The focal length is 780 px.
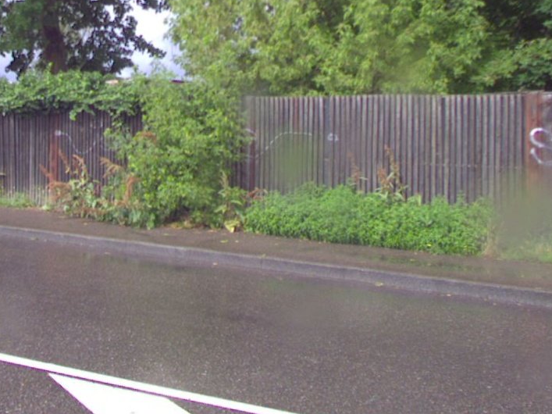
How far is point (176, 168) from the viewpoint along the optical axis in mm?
12070

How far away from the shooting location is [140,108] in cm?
1316

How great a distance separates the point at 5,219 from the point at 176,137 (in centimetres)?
335

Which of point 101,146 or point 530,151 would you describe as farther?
point 101,146

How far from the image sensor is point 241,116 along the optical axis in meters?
12.5

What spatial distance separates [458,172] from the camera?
1138 cm

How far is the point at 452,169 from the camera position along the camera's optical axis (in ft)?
37.4

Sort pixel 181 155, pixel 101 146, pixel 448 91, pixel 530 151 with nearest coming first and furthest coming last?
pixel 530 151
pixel 181 155
pixel 448 91
pixel 101 146

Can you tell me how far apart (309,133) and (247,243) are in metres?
1.89

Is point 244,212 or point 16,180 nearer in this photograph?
point 244,212

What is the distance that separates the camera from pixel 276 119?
40.6ft

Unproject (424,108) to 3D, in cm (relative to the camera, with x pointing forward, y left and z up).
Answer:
(1147, -200, 135)

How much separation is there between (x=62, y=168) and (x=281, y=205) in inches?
185

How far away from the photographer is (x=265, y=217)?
1167cm

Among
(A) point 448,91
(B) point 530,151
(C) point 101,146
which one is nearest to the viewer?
(B) point 530,151

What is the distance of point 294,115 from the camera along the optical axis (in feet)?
40.2

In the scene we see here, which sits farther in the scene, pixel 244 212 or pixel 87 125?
pixel 87 125

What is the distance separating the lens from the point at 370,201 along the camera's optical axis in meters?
11.1

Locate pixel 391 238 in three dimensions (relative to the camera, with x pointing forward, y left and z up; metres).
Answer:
(10.93, -1.44, -0.37)

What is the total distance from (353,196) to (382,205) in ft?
2.01

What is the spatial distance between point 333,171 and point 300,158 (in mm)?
559

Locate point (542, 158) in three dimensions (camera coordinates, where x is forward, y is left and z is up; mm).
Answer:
(10955, -3287, 651)

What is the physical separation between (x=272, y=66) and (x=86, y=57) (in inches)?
672
